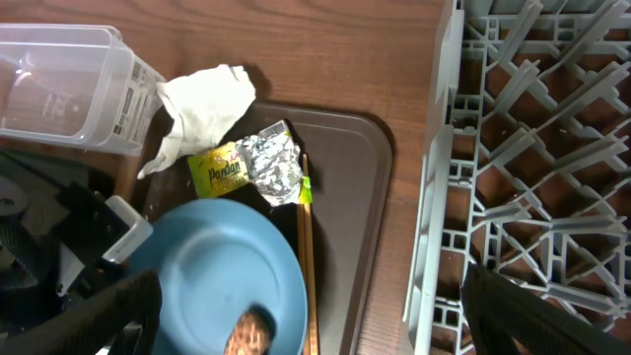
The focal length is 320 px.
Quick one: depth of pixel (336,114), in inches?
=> 14.0 in
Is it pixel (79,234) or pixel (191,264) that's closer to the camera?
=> pixel (79,234)
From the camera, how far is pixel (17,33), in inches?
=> 15.7 in
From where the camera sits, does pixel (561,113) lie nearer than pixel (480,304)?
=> nope
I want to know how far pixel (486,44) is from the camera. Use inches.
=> 12.5 in
